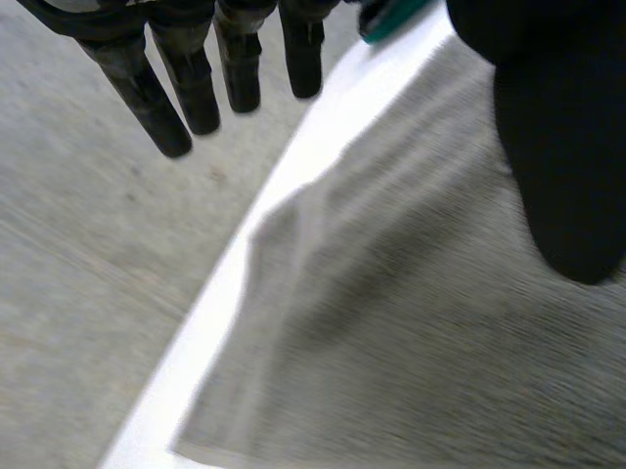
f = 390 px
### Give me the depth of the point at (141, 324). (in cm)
49.1 cm.

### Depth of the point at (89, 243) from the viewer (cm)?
48.0 cm.

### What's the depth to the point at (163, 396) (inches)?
16.5 in.

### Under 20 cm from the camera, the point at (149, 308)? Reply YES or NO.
NO.

